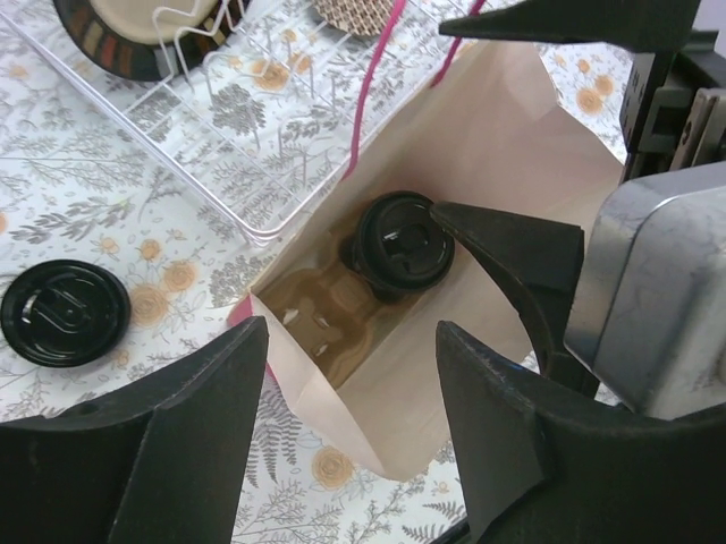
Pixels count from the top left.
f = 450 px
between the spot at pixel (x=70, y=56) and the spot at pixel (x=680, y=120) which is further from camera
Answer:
The spot at pixel (x=70, y=56).
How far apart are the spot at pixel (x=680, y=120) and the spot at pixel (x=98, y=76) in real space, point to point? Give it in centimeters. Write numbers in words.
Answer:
Fifty-one centimetres.
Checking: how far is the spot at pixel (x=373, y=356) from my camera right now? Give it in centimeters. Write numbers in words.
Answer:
Forty-two centimetres.
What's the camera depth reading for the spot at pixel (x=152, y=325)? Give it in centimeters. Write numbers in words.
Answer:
Forty-two centimetres.
